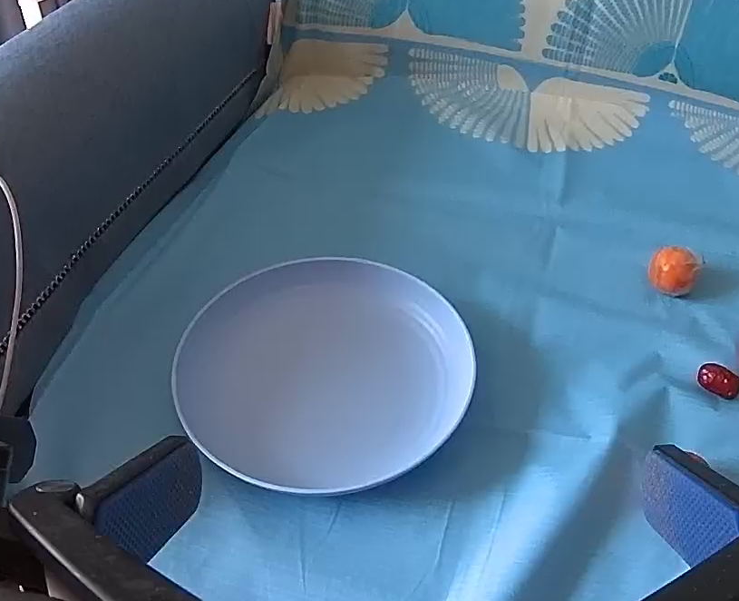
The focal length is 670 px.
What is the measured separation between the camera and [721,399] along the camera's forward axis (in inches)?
16.27

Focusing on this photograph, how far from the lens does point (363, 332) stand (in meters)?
0.467

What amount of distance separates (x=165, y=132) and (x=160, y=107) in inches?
0.89

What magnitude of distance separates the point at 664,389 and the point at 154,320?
1.171 ft

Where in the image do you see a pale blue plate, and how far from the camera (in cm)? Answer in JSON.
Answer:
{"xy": [246, 432], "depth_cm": 41.1}

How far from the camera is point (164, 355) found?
0.454 m

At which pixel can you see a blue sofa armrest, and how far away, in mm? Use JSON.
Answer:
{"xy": [64, 152], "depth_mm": 465}

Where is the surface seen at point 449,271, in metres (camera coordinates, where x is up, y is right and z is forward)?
(0.022, 0.061, 0.520)

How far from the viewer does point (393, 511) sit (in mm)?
377

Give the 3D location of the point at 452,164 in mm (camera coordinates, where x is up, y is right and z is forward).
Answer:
(125, 75, 614)

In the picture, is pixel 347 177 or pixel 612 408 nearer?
pixel 612 408

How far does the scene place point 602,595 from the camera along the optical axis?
32.7 cm

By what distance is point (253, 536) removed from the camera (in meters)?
0.369

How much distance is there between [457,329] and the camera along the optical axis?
44.5 cm

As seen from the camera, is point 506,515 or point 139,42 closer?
point 506,515

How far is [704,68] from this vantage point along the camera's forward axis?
63.8 cm

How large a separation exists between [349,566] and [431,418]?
0.340 ft

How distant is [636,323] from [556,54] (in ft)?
1.172
